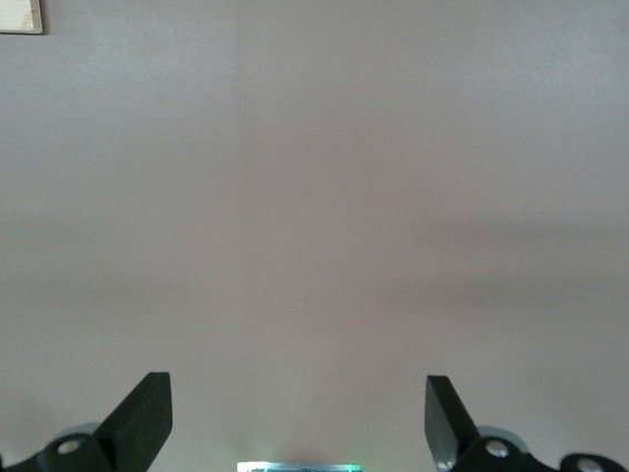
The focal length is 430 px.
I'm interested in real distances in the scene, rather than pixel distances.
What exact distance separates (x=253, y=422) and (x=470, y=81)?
578mm

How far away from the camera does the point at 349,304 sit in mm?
613

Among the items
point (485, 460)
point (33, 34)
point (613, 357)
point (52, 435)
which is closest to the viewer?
point (485, 460)

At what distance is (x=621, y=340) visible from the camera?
1.998 feet

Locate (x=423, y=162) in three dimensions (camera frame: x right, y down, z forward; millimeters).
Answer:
(141, -95, 553)

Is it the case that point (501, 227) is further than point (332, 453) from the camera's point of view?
No

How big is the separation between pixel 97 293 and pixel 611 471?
651 mm

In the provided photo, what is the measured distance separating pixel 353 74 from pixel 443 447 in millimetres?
480

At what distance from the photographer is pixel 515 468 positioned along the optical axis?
0.10 m

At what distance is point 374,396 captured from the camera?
65.3 cm

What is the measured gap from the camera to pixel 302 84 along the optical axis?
20.99 inches

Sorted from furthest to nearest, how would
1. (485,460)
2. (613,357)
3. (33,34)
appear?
1. (613,357)
2. (33,34)
3. (485,460)

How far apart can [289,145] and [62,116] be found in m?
0.29

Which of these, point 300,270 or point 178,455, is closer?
point 300,270

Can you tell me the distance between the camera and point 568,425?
652 millimetres

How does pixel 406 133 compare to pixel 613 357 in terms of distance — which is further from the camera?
pixel 613 357

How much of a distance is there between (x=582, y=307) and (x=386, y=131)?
37.6 centimetres

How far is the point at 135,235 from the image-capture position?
59.8 cm

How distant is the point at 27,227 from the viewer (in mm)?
602

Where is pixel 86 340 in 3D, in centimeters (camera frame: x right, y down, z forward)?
(-33.3, 15.3, 64.7)

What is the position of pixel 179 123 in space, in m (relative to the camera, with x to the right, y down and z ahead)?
(-0.171, -0.143, 0.554)

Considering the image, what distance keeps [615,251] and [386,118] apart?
0.36m

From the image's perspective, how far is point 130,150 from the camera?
1.859ft
